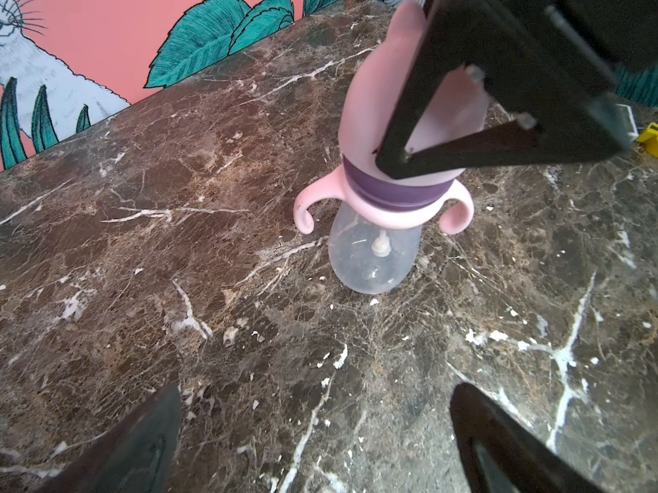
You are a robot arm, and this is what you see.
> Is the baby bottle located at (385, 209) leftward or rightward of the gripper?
right
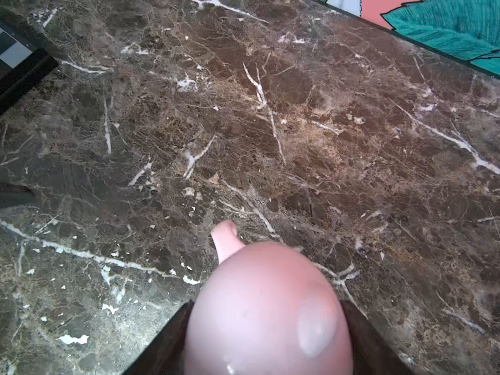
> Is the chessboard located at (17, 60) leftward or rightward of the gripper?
left
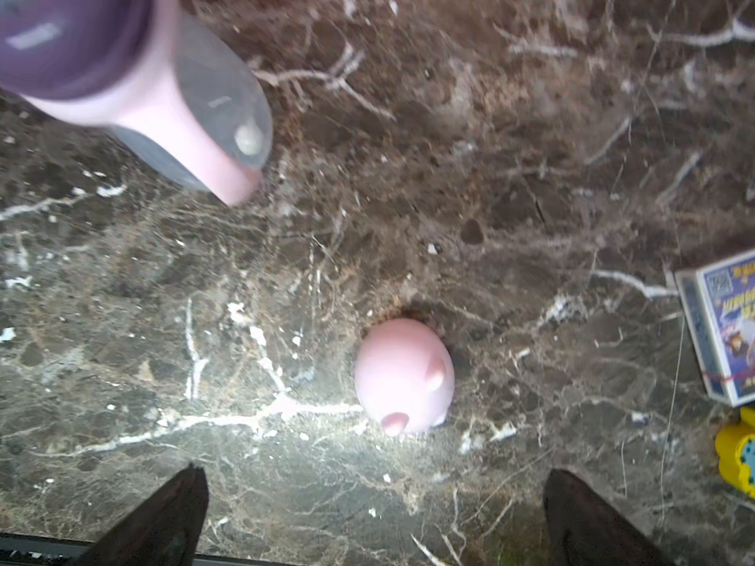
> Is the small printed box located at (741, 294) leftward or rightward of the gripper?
right
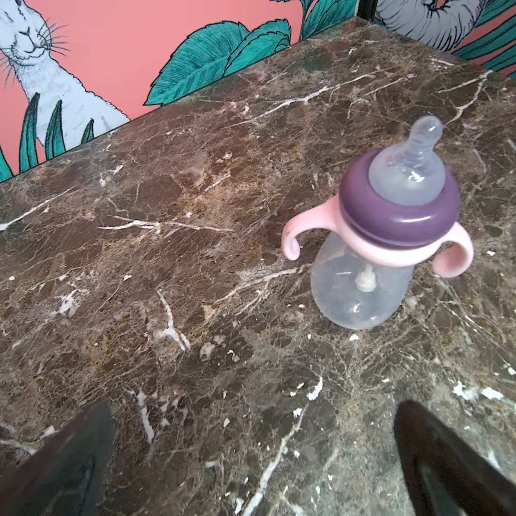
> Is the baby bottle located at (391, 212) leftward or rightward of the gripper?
right
